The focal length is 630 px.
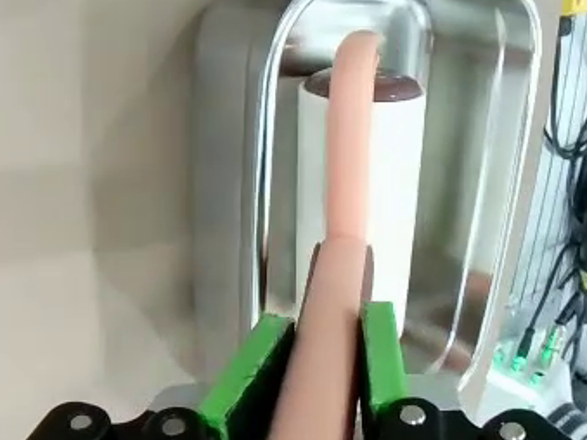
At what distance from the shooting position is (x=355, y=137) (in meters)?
0.17

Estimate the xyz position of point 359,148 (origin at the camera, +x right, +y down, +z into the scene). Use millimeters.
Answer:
(18, -20, 173)

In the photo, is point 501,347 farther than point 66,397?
Yes

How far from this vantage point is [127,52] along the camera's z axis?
185 mm

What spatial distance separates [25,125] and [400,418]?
0.13 metres

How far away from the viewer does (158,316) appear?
230 millimetres

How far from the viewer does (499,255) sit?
25.6cm

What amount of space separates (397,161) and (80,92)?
10.2cm

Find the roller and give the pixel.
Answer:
(400,191)

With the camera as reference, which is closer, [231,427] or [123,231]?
[231,427]

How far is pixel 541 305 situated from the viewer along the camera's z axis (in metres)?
0.69

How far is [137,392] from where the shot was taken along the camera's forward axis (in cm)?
23.7

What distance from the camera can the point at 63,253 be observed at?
19.6 centimetres

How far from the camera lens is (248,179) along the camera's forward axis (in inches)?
6.61

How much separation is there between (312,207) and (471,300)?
110 millimetres

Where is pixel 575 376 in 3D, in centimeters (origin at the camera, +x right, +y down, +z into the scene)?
(49.8, 28.6, 102.0)

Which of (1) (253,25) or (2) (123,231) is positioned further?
(2) (123,231)

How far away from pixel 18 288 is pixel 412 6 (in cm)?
18.2
